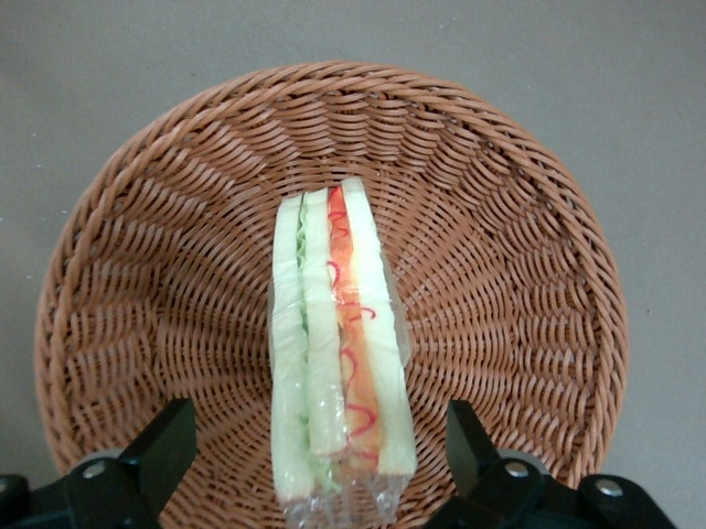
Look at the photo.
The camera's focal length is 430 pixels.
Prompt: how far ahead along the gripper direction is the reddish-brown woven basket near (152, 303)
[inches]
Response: About 3.4 inches along the axis.

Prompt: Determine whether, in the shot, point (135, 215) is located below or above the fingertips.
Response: In the shot, point (135, 215) is above the fingertips.

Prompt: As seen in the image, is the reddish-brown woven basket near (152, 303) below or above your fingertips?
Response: In the image, the reddish-brown woven basket near (152, 303) is above the fingertips.

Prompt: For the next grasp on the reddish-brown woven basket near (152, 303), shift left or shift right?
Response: From what I can see, left.

